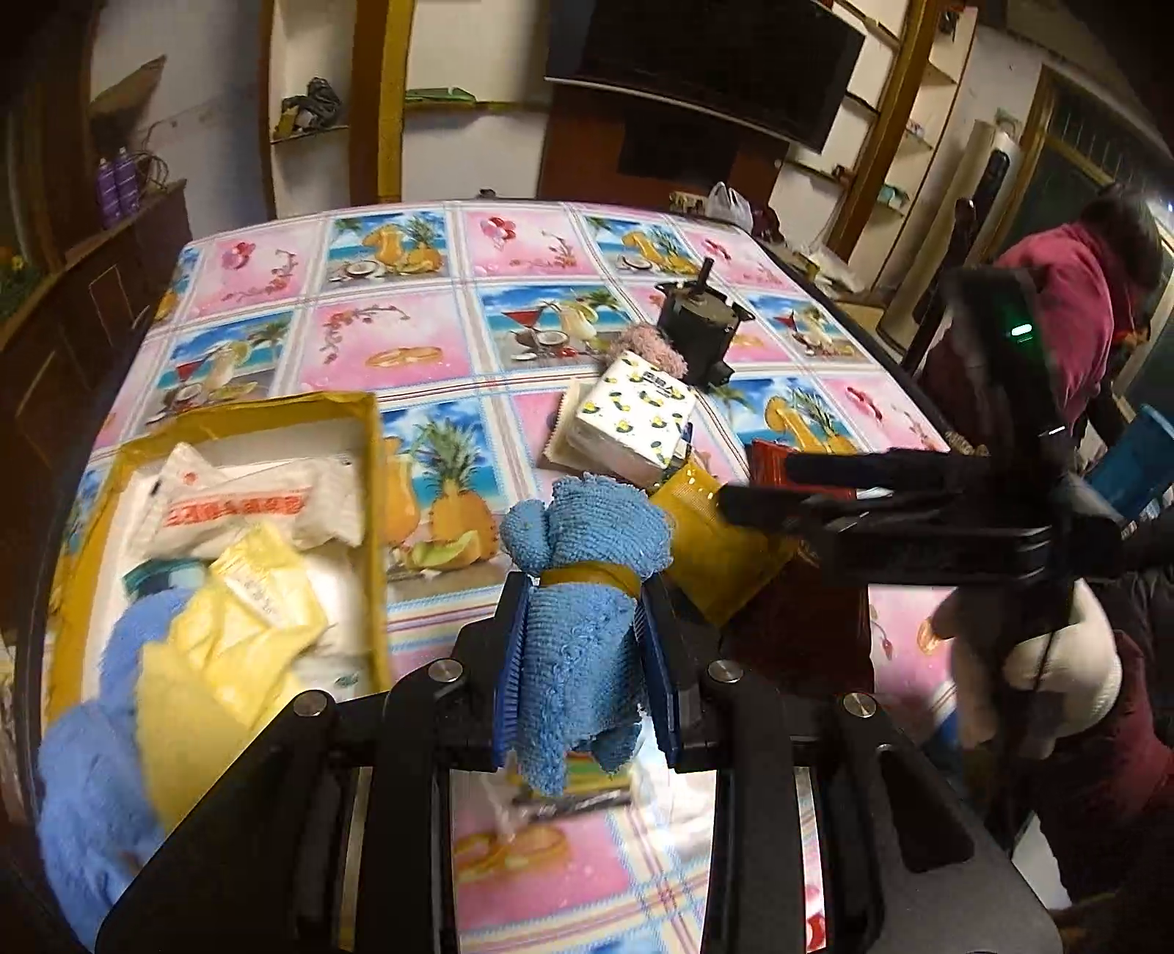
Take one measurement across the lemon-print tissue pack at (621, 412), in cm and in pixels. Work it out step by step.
True size ~ 5.3 cm
Endpoints: (589, 393), (676, 446)
Apparent size = sqrt((676 - 589)**2 + (446 - 393)**2) = 102 px
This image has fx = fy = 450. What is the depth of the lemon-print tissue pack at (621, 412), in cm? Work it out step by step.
Distance = focal length * true size / apparent size = 450 * 5.3 / 102 = 23.4 cm
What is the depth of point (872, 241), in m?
1.874
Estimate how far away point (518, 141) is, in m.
1.191
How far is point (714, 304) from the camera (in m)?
0.307
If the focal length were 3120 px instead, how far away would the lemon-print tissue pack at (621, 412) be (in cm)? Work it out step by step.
Distance = focal length * true size / apparent size = 3120 * 5.3 / 102 = 162.1 cm
